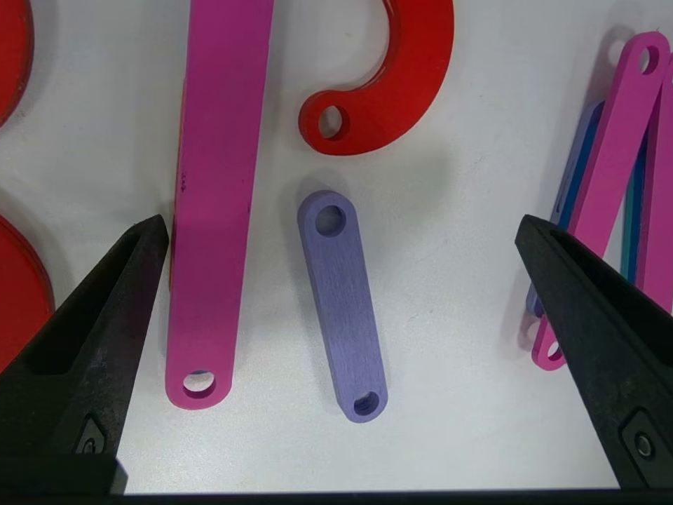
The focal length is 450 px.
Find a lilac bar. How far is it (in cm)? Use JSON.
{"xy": [343, 306], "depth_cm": 14.9}
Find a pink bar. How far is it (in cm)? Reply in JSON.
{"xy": [217, 203], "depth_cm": 12.4}
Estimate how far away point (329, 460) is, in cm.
17.5
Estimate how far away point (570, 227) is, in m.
0.170
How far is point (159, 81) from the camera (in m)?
0.118
